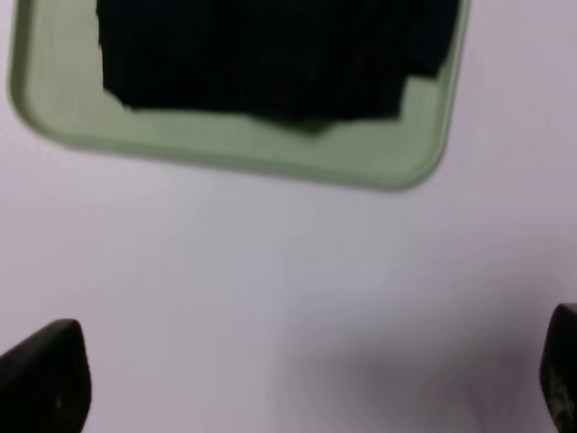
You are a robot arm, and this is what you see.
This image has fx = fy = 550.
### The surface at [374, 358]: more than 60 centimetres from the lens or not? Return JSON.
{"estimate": false}

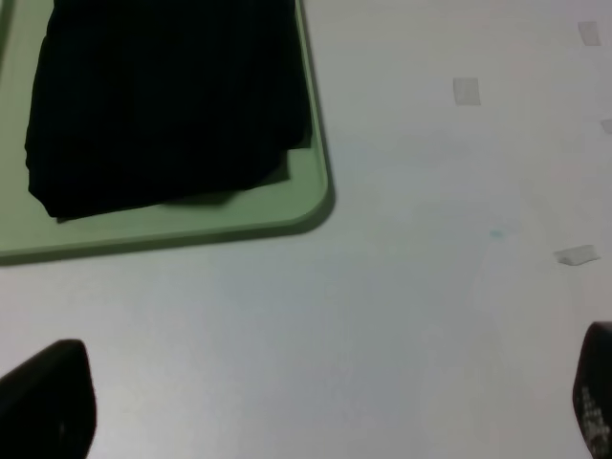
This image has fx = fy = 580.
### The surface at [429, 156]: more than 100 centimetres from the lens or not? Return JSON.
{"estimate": false}

